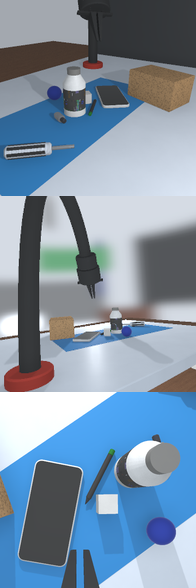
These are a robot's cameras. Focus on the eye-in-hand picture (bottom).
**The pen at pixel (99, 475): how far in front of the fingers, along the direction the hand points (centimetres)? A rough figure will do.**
16 cm

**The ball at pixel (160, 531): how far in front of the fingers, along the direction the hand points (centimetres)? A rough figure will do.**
10 cm

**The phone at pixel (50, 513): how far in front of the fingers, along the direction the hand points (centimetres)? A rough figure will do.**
13 cm

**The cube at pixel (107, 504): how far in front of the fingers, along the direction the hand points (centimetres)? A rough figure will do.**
13 cm

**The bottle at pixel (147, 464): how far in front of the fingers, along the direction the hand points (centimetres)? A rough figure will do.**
9 cm

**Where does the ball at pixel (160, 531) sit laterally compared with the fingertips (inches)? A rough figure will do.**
4 in to the right

